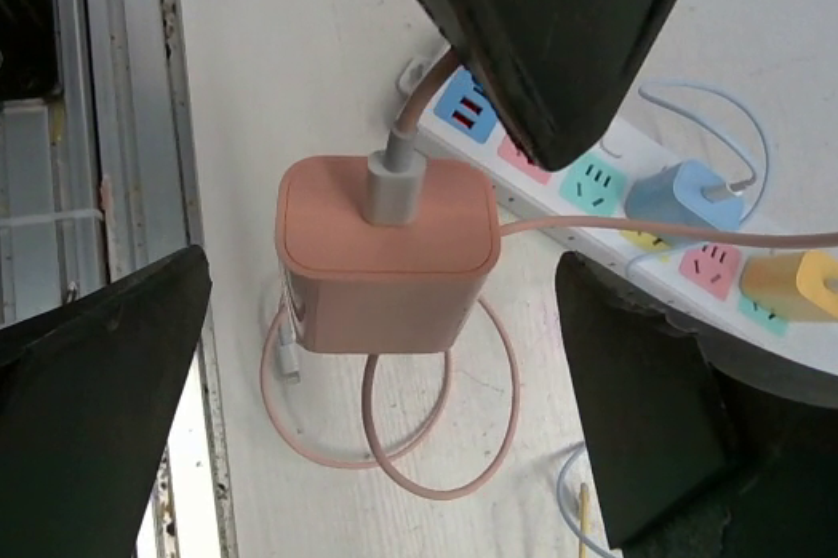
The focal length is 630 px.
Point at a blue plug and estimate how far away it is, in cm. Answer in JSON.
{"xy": [674, 194], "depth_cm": 31.9}
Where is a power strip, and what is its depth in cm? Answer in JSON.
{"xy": [696, 280], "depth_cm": 35.9}
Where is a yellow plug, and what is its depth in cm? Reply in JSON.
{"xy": [784, 282], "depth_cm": 33.2}
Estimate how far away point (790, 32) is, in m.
0.46
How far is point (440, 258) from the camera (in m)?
0.12
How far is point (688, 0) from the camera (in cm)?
44.5
